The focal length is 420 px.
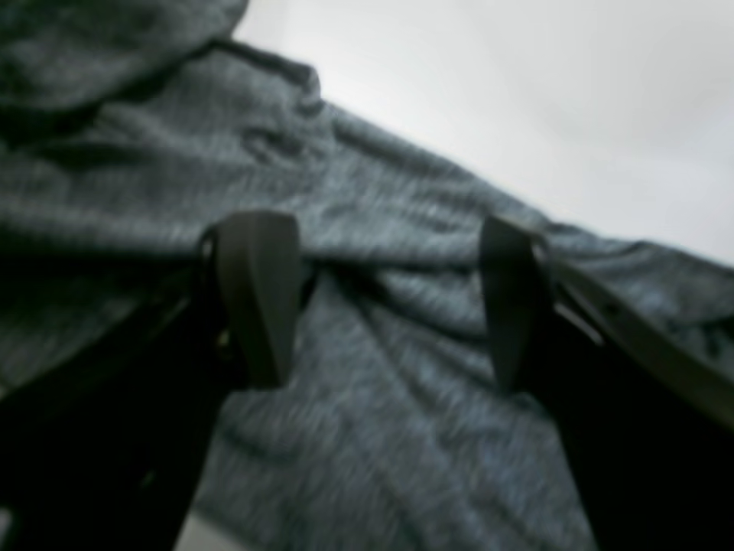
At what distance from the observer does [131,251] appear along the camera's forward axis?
185 mm

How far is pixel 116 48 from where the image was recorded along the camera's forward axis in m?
0.214

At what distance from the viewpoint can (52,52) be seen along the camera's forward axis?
20.8cm

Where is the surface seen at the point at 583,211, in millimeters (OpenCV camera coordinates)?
(120, -35, 226)

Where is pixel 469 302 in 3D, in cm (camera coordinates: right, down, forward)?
(4.8, 1.3, 19.5)

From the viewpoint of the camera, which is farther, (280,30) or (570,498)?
(280,30)

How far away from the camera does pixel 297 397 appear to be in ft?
0.587

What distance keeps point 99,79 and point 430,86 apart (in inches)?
6.64

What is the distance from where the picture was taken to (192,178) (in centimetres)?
19.4

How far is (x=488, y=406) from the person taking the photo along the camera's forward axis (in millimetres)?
191

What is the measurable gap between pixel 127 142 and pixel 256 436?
14.2cm

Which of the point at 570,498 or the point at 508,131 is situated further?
the point at 508,131

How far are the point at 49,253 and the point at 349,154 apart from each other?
145 mm

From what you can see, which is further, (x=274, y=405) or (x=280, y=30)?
(x=280, y=30)

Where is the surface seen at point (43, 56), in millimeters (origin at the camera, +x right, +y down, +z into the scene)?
(-155, -105, 206)

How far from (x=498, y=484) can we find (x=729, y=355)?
14.3cm

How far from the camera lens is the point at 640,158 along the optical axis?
0.789ft

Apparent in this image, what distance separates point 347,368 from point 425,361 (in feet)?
0.119

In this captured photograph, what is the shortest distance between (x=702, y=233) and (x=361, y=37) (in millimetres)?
226

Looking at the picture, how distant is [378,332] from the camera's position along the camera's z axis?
0.195 meters

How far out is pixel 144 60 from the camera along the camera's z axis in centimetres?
21.3
